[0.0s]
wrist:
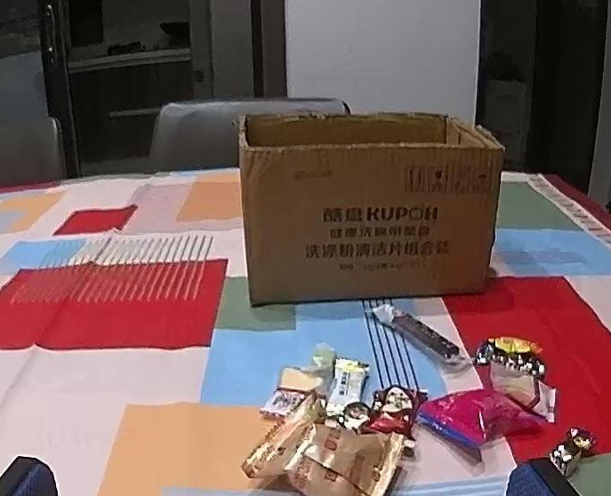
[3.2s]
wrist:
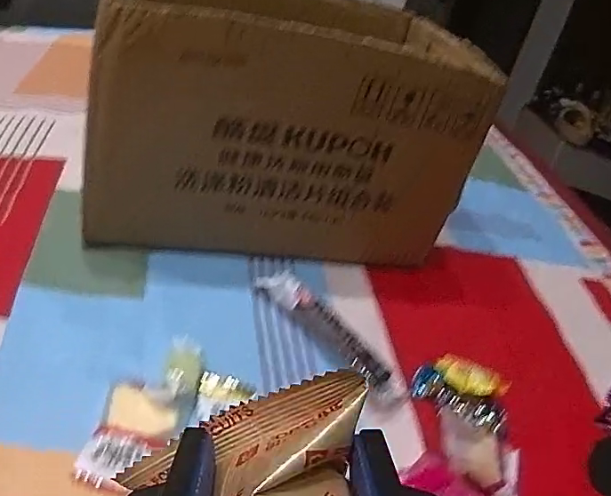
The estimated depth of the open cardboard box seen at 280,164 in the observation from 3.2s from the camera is 12.0 inches.
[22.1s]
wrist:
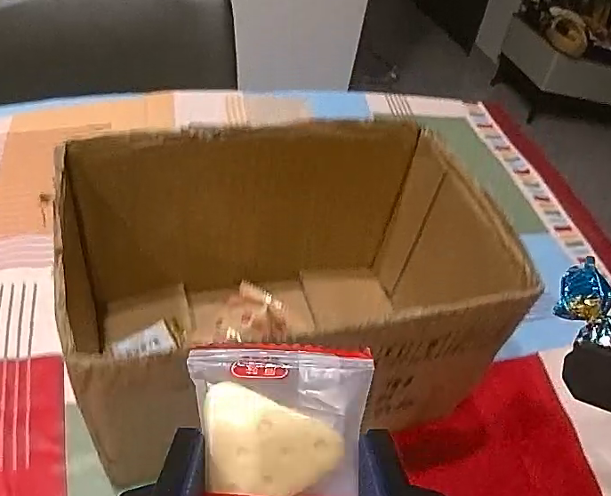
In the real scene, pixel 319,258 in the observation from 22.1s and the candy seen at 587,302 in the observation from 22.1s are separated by 10.9 inches, point to point.
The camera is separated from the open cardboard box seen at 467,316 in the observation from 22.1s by 9.9 inches.
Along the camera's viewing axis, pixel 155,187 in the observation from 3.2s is 11.7 inches out.
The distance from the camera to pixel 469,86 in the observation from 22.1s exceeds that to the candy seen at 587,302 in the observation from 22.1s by 91.2 inches.
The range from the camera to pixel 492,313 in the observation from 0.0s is 19.7 inches.
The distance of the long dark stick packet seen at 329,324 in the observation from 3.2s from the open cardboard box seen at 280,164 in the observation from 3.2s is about 3.7 inches.
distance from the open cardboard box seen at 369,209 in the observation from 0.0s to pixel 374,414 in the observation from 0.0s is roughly 7.6 inches
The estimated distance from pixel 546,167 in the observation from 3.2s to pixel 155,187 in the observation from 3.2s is 22.5 inches.
